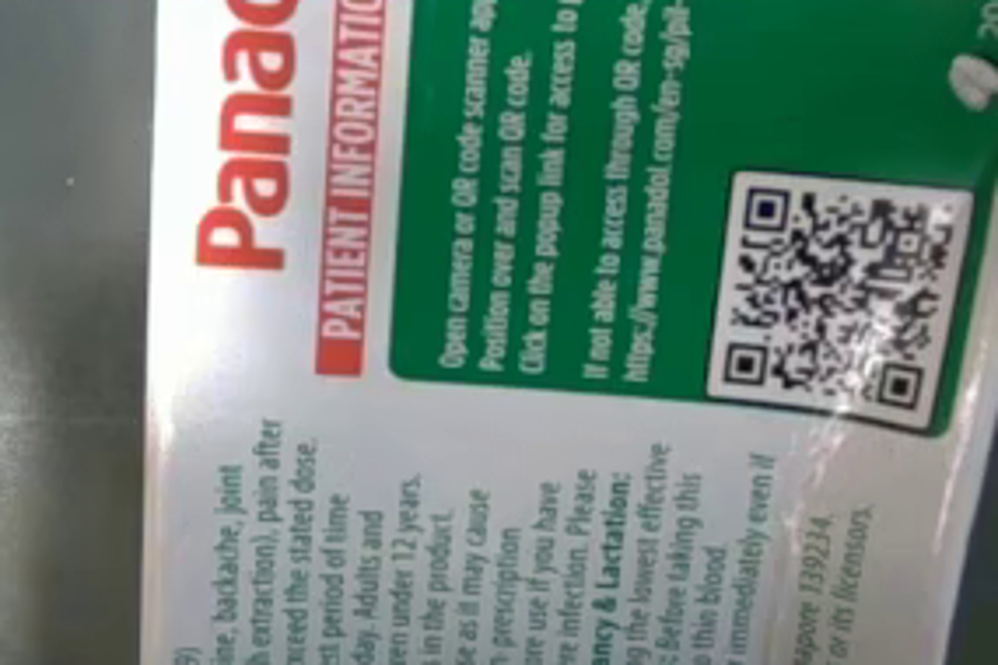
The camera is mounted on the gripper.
Please report the distance between the lens and the QR code seen at column 842, row 257. Report lengths in centimetres.
Approximately 6.0 cm.
What width must the gripper clear to close on the QR code seen at column 842, row 257 (centimetres)?
Approximately 1.2 cm.
